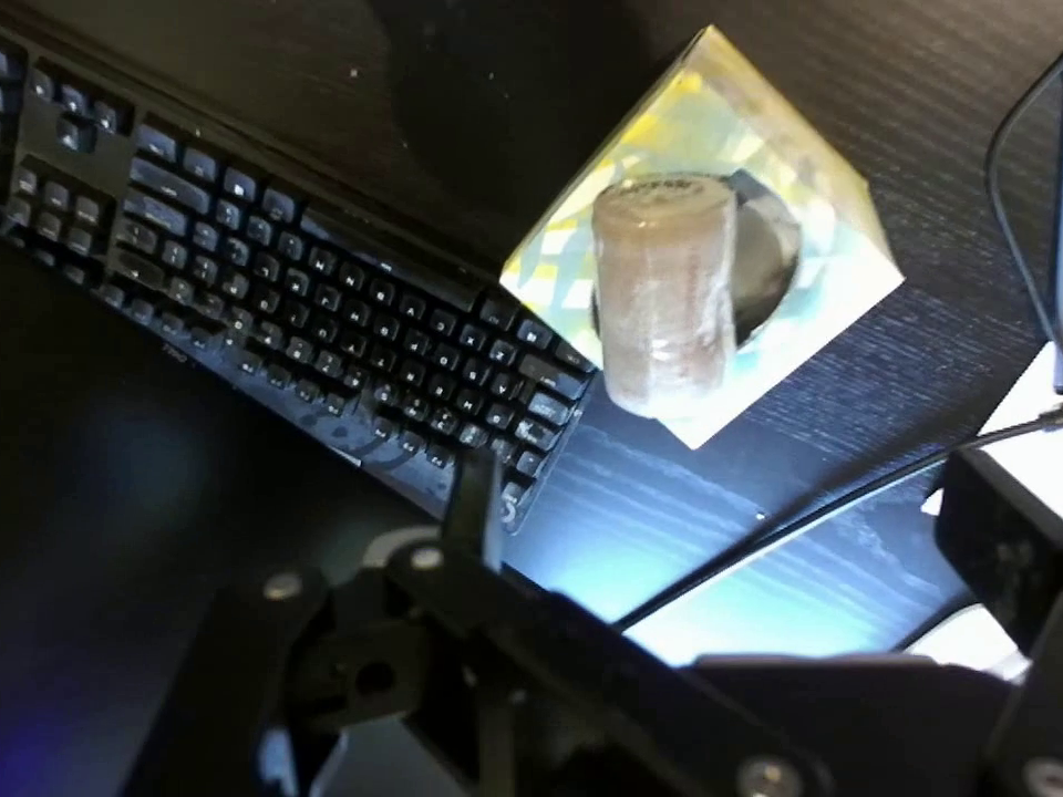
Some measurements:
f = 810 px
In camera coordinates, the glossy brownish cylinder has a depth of 28.4 cm.
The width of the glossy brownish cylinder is 4.9 cm.
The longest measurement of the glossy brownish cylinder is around 9.3 cm.
